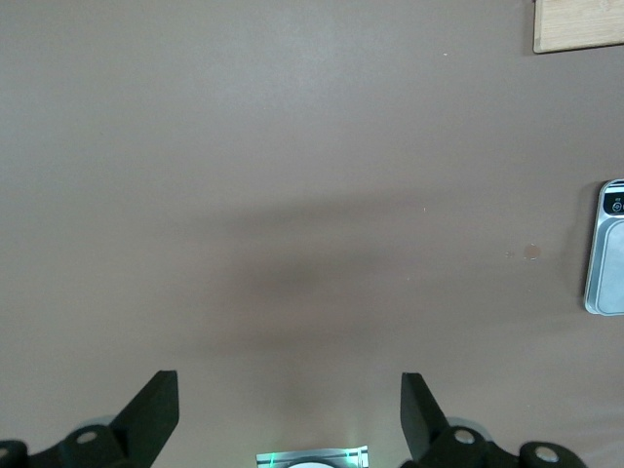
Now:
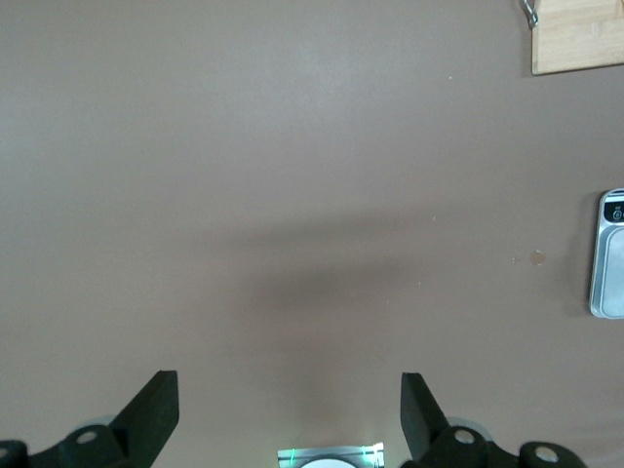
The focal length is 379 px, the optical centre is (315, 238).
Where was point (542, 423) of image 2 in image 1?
[531, 421]
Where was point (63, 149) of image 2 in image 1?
[6, 128]
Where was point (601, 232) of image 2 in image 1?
[599, 225]
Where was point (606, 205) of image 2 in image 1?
[606, 196]
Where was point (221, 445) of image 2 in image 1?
[196, 450]
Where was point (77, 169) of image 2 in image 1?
[24, 151]
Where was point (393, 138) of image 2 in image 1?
[382, 121]
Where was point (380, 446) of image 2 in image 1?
[365, 447]
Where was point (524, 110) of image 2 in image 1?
[523, 92]
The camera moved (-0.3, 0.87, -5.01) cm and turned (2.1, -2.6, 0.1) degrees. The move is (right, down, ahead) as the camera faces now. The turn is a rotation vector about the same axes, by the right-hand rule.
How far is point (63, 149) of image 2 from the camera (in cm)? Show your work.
Match in image 1: (6, 128)
Lens distortion: small
Corrected for the turn = (6, 128) rotated by (-2.1, 2.6, -0.1) degrees = (36, 147)
Shift in x = 36 - 63 = -27 px
Pixels from centre = 36 - 315 = -279 px
Depth = (focal length * move right - pixels from centre * move ahead) / shift = (379 * (-0.3) - (-279) * (-5.01)) / (-27) = (-113.7 - 1397.79) / (-27) = -1511.49 / (-27) = 56.0 cm
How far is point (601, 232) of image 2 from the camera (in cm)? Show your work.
Match in image 1: (599, 225)
Lens distortion: small
Corrected for the turn = (599, 225) rotated by (-2.1, 2.6, -0.1) degrees = (627, 238)
Shift in x = 627 - 601 = 26 px
Pixels from centre = 627 - 315 = 312 px
Depth = (focal length * move right - pixels from centre * move ahead) / shift = (379 * (-0.3) - 312 * (-5.01)) / 26 = (-113.7 - (-1563.12)) / 26 = 1449.42 / 26 = 55.7 cm
